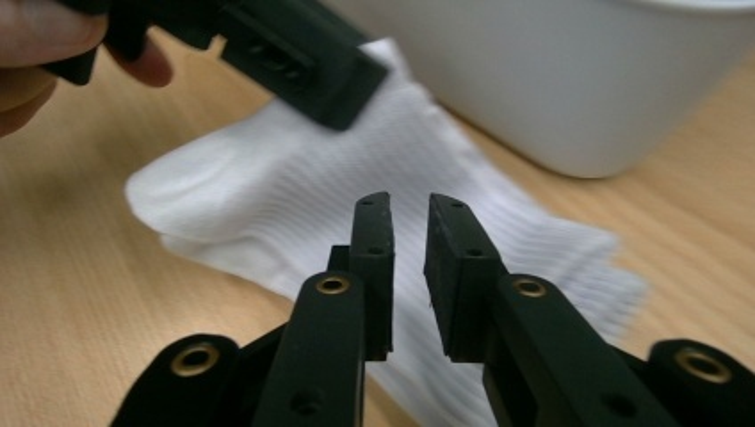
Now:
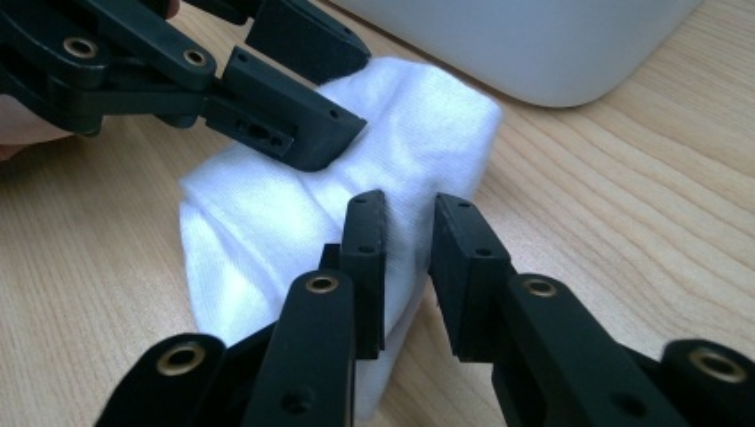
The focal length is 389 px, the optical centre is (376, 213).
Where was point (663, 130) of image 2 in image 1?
[682, 203]
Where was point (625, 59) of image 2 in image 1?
[651, 140]
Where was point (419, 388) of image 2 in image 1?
out of view
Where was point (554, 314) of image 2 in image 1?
on the gripper
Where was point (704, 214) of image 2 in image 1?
[718, 287]
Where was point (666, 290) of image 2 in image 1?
hidden
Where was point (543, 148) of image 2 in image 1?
[571, 213]
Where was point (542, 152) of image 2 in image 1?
[569, 217]
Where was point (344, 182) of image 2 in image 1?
hidden
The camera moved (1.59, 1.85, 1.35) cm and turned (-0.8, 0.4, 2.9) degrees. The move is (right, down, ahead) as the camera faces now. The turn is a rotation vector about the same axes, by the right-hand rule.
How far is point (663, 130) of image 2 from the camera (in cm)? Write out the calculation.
In image 1: (682, 203)
Lens distortion: small
Corrected for the turn = (682, 203) rotated by (0.8, -0.4, -2.9) degrees = (677, 182)
Disparity in y = 182 - 130 = 52 px
Pixels from centre = 182 - 213 = -31 px
Depth = (focal length · move down - pixels from centre · move ahead) / disparity = (389 · 1.85 - (-31) · 1.35) / 52 = (719.65 - (-41.85)) / 52 = 761.5 / 52 = 14.6 cm
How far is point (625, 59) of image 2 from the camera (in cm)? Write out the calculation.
In image 1: (651, 140)
Lens distortion: small
Corrected for the turn = (651, 140) rotated by (0.8, -0.4, -2.9) degrees = (644, 121)
Disparity in y = 121 - 59 = 62 px
Pixels from centre = 121 - 213 = -92 px
Depth = (focal length · move down - pixels from centre · move ahead) / disparity = (389 · 1.85 - (-92) · 1.35) / 62 = (719.65 - (-124.2)) / 62 = 843.85 / 62 = 13.6 cm
